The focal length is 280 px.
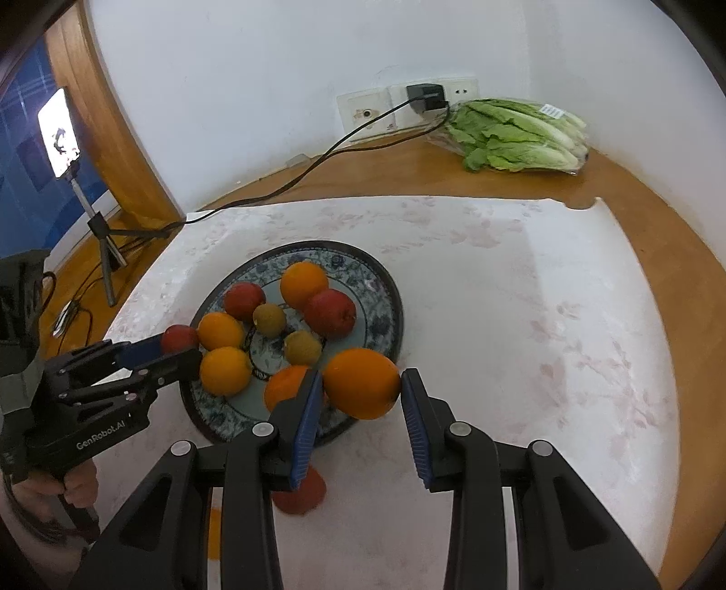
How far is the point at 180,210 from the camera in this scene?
41.5cm

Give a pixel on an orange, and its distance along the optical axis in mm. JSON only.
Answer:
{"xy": [362, 384], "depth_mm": 110}

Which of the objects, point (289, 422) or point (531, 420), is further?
point (531, 420)

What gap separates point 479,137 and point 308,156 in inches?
11.11

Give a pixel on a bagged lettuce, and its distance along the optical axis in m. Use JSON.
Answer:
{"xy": [517, 135], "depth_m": 0.264}

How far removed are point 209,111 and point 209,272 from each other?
0.922 ft

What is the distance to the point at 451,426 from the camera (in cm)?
7.8

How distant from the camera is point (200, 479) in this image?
6.1cm

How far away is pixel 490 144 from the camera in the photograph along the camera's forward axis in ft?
0.95

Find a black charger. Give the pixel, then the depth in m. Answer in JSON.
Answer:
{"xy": [424, 97], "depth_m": 0.322}

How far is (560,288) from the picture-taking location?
17.0cm

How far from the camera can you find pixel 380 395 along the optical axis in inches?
4.31

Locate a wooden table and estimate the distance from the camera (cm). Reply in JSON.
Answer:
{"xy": [409, 172], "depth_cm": 32.7}

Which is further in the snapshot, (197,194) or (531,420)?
(197,194)

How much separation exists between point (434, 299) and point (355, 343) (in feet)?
0.21

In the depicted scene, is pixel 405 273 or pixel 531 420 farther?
pixel 405 273

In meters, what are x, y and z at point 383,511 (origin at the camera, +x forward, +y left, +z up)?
(0.120, -0.011, -0.109)

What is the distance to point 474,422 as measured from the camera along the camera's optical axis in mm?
138

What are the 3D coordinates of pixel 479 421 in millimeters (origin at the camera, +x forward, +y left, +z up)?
(137, -65, -65)

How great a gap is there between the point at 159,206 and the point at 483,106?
0.55 metres

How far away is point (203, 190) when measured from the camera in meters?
0.41
